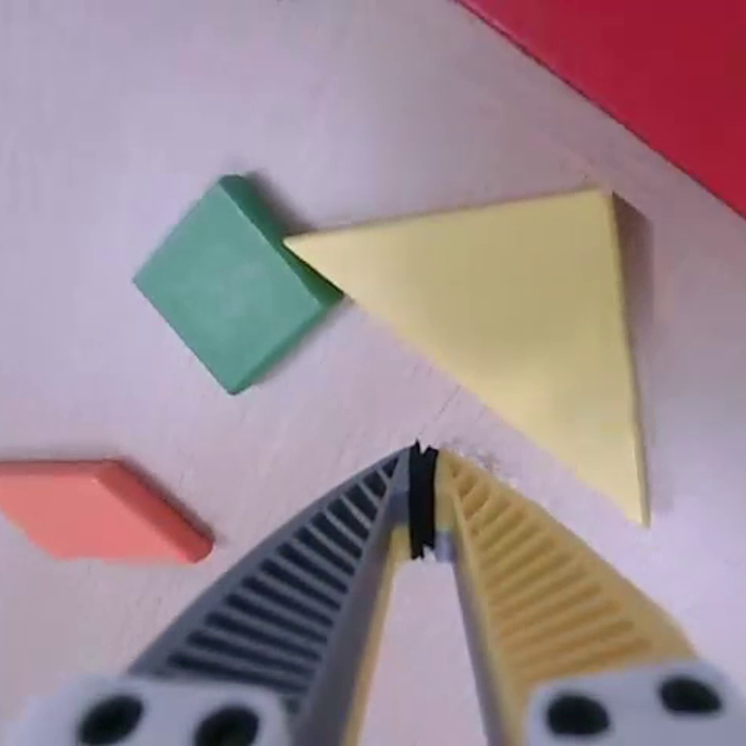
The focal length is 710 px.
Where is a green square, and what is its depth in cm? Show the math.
Pixel: (227, 280)
Endpoints: (181, 219), (292, 349)
Apparent size = √((292 - 181)² + (349 - 219)²) = 171 px
Real size ≈ 3.7 cm
Depth = focal length · real size / apparent size = 710 · 3.7 / 171 = 15.4 cm
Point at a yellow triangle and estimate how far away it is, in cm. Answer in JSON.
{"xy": [516, 320], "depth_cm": 14.8}
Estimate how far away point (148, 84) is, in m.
0.156
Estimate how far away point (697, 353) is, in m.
0.143
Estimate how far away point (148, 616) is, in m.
0.211
